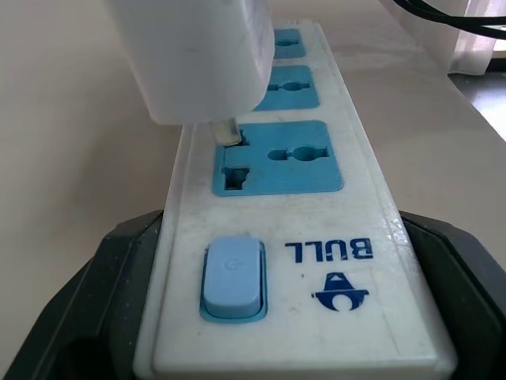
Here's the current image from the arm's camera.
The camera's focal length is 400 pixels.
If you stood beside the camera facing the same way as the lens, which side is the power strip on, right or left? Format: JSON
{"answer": "right"}
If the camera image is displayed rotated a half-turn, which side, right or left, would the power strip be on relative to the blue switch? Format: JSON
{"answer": "left"}
